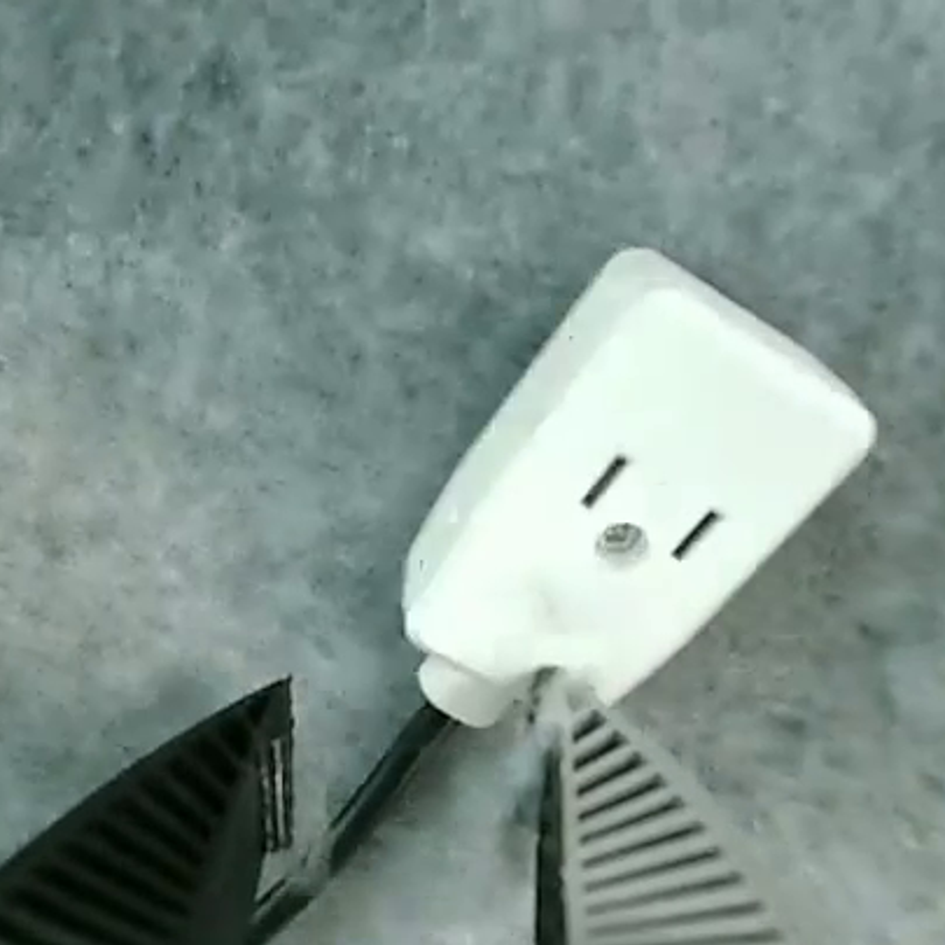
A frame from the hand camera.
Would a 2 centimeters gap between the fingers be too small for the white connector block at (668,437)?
Yes
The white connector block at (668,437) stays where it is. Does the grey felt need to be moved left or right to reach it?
Right
